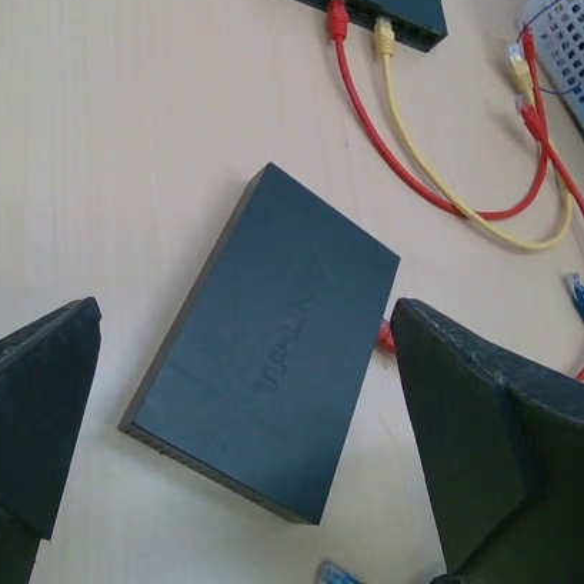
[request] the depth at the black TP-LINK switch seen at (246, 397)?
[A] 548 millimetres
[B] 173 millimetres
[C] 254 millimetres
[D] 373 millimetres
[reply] [C]
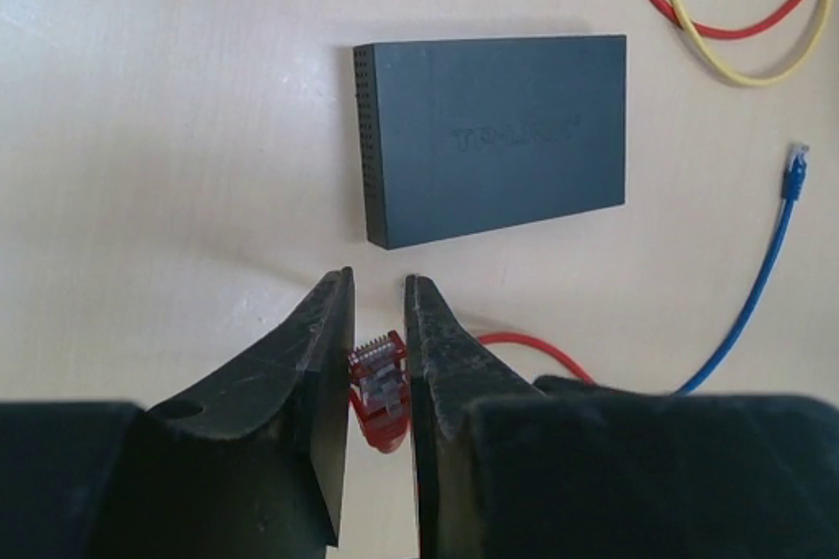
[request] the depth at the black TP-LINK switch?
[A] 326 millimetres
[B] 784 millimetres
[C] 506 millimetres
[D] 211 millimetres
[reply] [A]
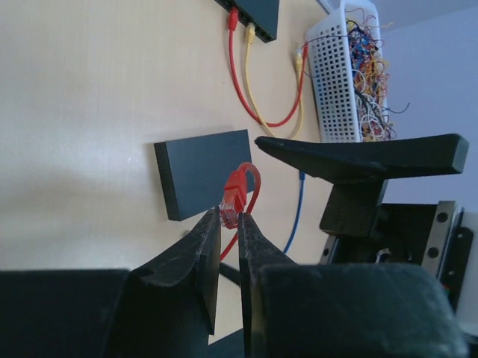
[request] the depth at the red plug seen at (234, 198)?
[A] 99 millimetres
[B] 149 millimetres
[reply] [B]
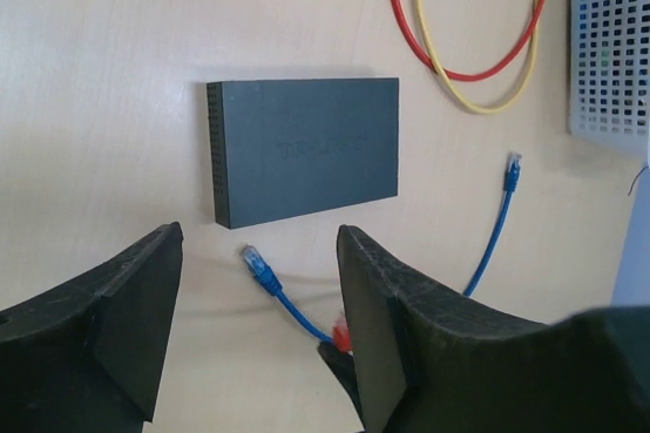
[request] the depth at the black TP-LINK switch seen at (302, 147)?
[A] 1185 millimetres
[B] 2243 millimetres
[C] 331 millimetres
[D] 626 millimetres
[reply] [C]
